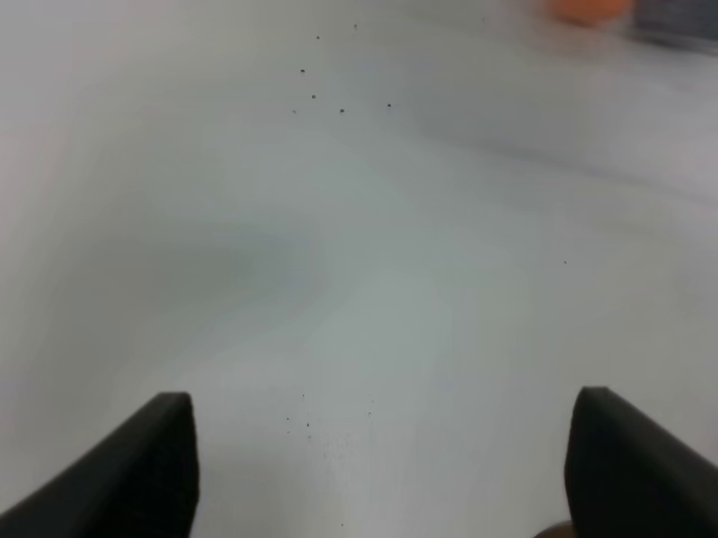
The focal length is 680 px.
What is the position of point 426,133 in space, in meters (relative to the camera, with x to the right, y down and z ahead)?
(0.043, -0.097, 0.477)

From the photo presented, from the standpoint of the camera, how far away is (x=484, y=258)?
1.366 ft

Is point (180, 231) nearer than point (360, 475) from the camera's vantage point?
No

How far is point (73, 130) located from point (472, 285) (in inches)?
11.39

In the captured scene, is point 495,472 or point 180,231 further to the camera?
point 180,231

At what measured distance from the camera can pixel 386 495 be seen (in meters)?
0.329

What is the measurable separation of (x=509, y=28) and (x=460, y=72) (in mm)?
66

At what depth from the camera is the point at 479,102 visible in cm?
49.4

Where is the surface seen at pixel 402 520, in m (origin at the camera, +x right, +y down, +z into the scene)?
(0.017, 0.117, 0.323)

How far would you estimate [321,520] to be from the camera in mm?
323

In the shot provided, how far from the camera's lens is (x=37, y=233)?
41.9 centimetres

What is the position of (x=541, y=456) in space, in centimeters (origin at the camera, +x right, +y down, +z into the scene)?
(8.8, 9.2, 34.2)

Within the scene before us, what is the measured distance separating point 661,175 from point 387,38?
0.225m

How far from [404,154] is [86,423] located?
259mm

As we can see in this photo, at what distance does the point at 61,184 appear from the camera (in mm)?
442

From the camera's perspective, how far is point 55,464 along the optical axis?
33.5 centimetres

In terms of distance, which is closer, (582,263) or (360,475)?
(360,475)

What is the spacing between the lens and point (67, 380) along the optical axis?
1.188 feet

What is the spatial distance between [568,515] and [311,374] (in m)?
0.145

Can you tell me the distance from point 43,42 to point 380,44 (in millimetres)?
254

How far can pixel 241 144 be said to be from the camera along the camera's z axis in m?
0.465
